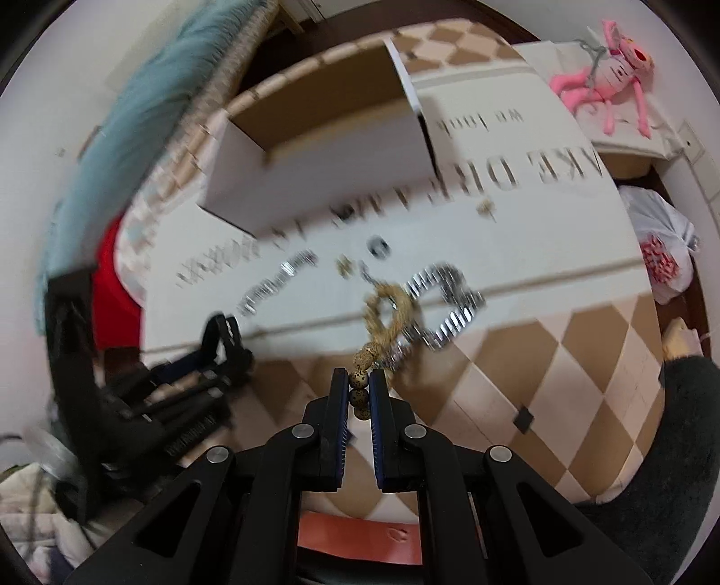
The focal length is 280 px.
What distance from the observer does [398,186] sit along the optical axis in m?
0.201

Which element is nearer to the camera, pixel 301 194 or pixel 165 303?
pixel 301 194

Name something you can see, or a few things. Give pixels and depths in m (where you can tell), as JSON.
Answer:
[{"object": "tan bead bracelet", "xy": [386, 310]}, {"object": "plastic bag", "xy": [662, 243]}, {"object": "thick silver chain", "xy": [450, 288]}, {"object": "pink plush toy", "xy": [603, 72]}, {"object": "checkered cloth", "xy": [562, 360], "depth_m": 0.136}]

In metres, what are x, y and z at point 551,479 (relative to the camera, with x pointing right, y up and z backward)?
(0.127, -0.114, -0.121)

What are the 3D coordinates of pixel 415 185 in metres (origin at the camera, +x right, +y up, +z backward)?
(0.044, 0.093, -0.196)

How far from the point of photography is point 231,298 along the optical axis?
0.249 meters

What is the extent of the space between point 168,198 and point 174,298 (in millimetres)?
212

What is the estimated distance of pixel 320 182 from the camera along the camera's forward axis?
0.619 feet

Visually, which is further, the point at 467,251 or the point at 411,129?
the point at 467,251

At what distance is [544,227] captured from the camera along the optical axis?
0.503ft

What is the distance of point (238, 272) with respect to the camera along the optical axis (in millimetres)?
251

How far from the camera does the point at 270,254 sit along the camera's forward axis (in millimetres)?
238

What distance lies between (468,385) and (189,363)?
0.691 ft

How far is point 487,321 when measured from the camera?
0.526 feet

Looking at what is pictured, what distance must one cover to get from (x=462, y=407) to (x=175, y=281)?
0.345 meters

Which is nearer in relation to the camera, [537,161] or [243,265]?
[537,161]

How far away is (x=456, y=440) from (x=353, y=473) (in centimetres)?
7.7

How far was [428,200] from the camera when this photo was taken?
190mm
